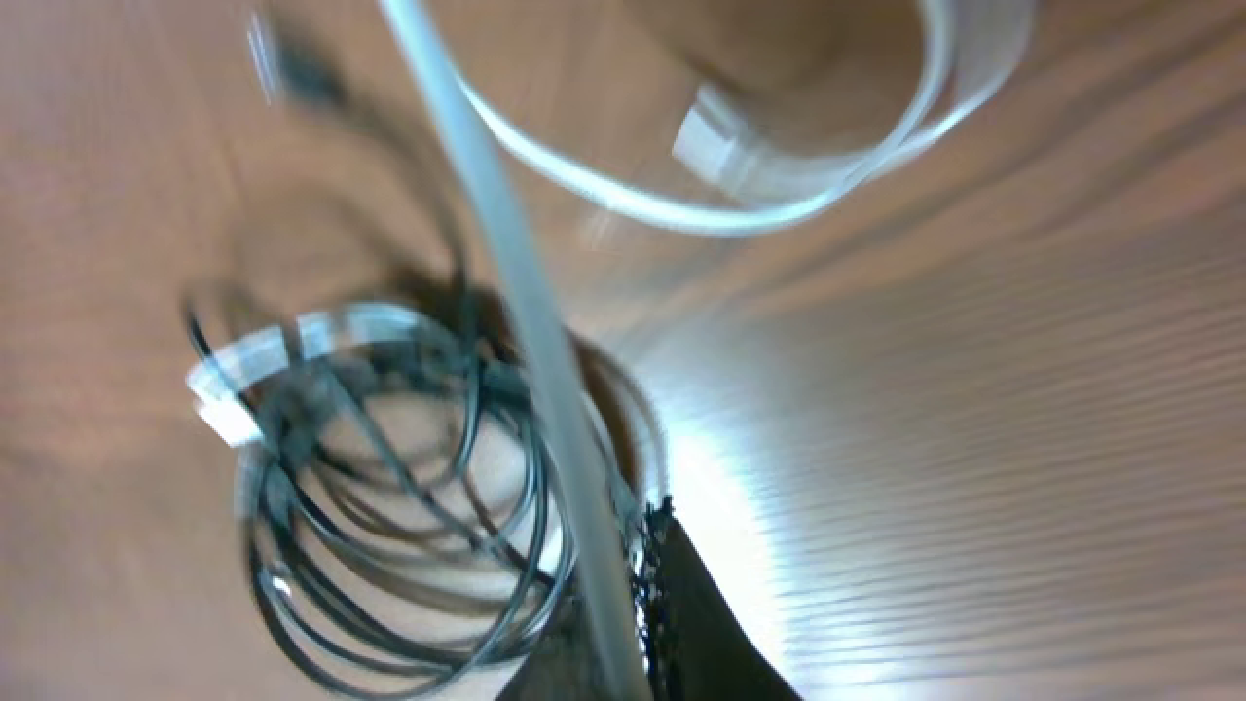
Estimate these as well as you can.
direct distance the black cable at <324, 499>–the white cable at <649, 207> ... 18.6 cm.
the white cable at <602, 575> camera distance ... 8.2 cm.
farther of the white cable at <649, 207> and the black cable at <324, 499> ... The black cable.
